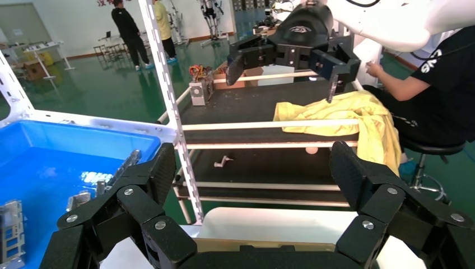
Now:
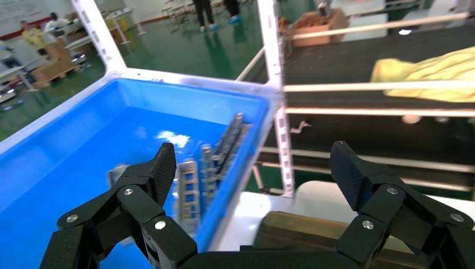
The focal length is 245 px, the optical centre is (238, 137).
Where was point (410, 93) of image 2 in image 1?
[298, 129]
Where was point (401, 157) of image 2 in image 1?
[304, 182]
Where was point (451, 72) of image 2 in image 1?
[323, 113]
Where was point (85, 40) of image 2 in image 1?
out of view
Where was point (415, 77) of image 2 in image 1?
[301, 117]
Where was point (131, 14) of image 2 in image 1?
[58, 48]
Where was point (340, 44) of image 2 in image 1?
[254, 88]
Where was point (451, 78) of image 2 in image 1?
[323, 118]
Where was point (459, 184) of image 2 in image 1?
[345, 201]
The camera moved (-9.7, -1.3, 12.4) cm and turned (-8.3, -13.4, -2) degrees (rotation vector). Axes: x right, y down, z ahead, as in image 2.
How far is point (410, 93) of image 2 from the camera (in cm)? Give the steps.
Same point in image 1: (298, 129)
Lens distortion: small
Without the rotation = (298, 129) rotated by (8.3, 13.4, 2) degrees = (366, 94)
Parallax in x = 366 - 410 = -44 px
Pixels from centre = 366 - 238 = 128 px
Depth = (focal length * move right - pixels from centre * move ahead) / parallax = (245 * (-9.7) - 128 * 12.4) / (-44) = (-2376.5 - 1587.2) / (-44) = -3963.7 / (-44) = 90.1 cm
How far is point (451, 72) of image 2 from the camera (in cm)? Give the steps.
Same point in image 1: (323, 113)
Lens distortion: small
Without the rotation = (323, 113) rotated by (8.3, 13.4, 2) degrees = (399, 76)
Parallax in x = 399 - 451 = -52 px
Pixels from centre = 399 - 238 = 161 px
Depth = (focal length * move right - pixels from centre * move ahead) / parallax = (245 * (-9.7) - 161 * 12.4) / (-52) = (-2376.5 - 1996.4) / (-52) = -4372.9 / (-52) = 84.1 cm
